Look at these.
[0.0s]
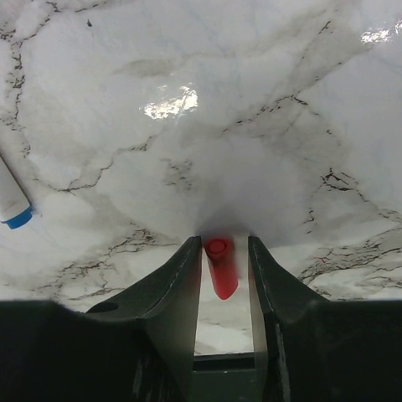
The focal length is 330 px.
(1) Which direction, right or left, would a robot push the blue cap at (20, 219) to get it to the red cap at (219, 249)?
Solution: right
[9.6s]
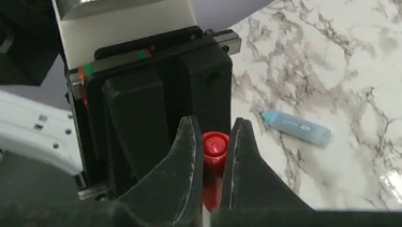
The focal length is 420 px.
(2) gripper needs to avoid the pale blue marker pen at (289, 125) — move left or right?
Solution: left
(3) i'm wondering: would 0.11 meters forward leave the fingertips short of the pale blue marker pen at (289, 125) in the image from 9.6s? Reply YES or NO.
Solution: YES
